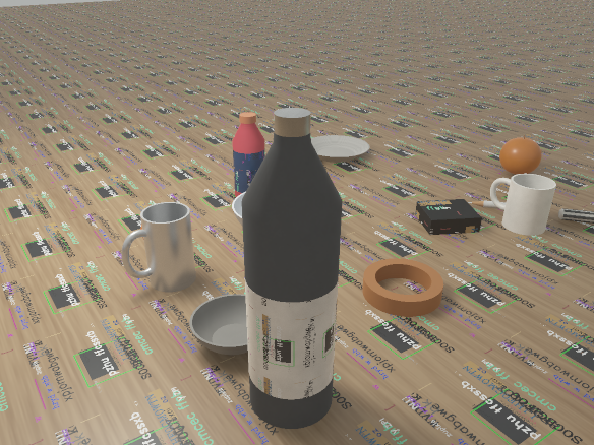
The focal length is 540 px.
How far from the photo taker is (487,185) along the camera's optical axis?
3.595 feet

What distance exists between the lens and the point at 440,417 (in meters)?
0.560

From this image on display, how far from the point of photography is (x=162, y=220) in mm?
769

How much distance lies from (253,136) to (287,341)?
553 mm

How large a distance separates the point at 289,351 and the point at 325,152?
0.804 metres

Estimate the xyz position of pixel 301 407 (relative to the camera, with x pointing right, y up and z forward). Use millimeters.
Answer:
(4, -182, 531)

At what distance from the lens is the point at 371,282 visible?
736mm

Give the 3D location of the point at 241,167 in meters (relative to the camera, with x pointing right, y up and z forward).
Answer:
(-0.102, 0.102, 0.992)

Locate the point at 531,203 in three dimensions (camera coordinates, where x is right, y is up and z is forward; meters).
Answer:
(0.378, 0.030, 0.885)

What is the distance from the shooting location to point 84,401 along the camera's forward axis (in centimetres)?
57.0

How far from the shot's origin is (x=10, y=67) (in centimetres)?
210.6

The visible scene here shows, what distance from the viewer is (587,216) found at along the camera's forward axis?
37.13 inches

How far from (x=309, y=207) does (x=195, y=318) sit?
0.938 feet

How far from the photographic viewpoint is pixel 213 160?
1.214 metres

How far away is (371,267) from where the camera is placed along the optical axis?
0.770m
